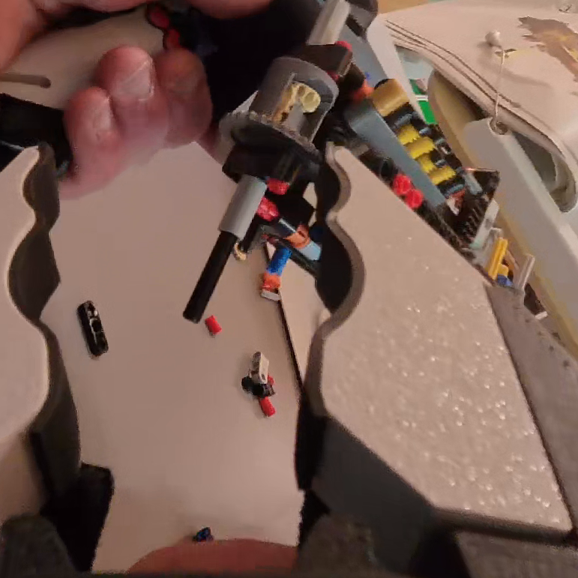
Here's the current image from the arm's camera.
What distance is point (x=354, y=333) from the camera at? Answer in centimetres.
Roughly 8.7 centimetres.

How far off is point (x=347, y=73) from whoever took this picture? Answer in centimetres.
The camera is 16.6 centimetres from point (x=347, y=73).

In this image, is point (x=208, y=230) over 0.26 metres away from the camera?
yes

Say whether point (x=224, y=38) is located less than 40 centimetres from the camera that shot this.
yes

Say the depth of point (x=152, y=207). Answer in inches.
Somewhere near 13.3 inches.

